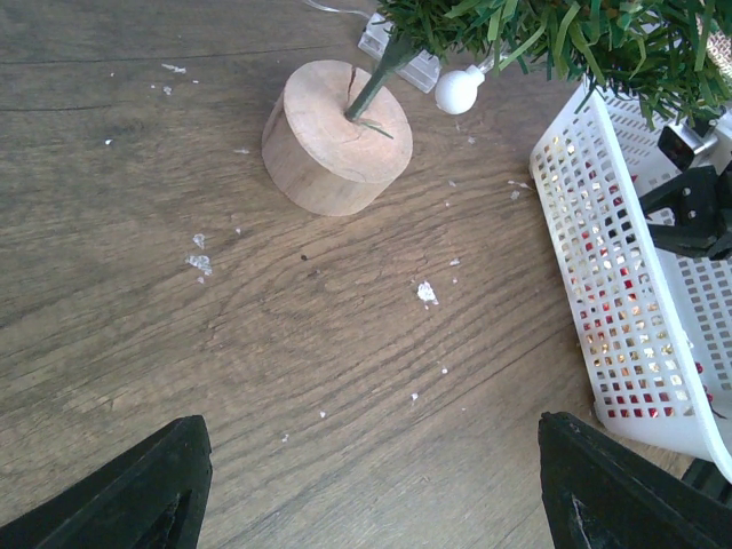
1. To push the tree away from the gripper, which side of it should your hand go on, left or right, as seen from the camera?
left
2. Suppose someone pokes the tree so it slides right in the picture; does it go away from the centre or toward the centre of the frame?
away from the centre
